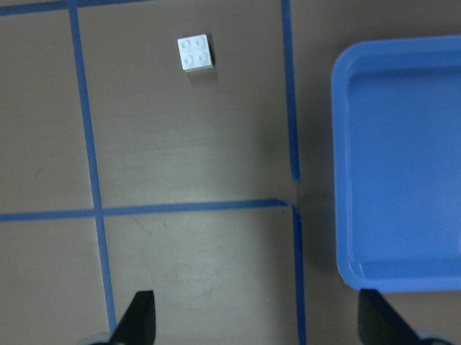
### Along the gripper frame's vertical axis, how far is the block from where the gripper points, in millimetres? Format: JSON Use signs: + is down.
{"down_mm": -171}

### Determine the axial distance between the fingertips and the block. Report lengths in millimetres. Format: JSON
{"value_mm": 219}

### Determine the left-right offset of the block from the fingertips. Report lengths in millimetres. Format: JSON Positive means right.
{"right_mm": -53}

